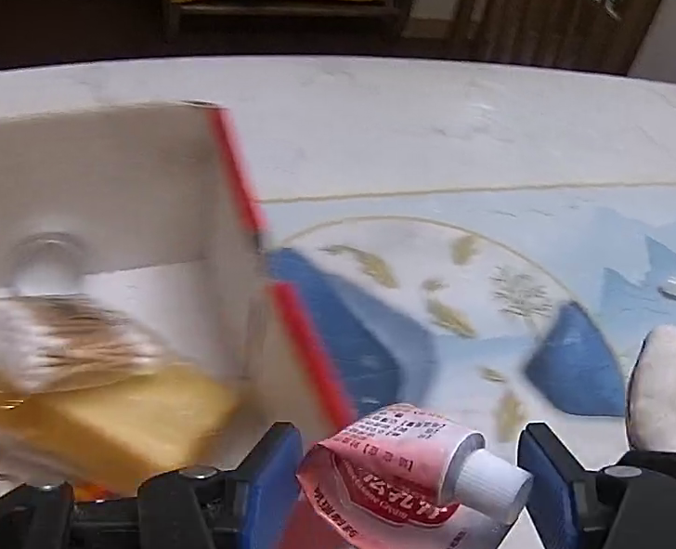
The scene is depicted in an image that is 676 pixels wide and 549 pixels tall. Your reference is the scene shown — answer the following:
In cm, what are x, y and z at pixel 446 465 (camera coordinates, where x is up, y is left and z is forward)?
(-3.8, -2.1, 13.3)

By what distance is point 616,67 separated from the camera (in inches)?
52.82

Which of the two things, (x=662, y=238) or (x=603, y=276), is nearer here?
(x=603, y=276)

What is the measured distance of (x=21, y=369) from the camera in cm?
24.2

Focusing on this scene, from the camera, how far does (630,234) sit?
50.9cm

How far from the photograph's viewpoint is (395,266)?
437 millimetres

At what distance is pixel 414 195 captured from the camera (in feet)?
1.610

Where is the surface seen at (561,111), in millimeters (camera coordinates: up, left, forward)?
(155, -209, 621)

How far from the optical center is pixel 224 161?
32.0 centimetres

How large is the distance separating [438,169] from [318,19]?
70.73 inches

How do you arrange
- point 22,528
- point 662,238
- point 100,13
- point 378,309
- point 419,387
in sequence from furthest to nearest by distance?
point 100,13 → point 662,238 → point 378,309 → point 419,387 → point 22,528

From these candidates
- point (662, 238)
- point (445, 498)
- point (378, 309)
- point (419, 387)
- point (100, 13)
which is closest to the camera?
point (445, 498)

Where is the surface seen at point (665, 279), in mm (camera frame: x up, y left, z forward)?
(-4, -244, 481)

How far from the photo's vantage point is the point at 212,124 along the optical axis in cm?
34.0

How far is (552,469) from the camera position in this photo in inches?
4.78

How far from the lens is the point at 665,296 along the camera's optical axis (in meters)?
0.465

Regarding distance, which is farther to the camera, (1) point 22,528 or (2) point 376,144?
(2) point 376,144

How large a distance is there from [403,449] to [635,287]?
38.4 cm

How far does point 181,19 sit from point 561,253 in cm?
182.8

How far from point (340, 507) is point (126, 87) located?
0.455m

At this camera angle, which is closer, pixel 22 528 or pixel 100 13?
pixel 22 528

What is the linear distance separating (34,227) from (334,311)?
0.176 m

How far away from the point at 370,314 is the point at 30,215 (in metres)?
0.201
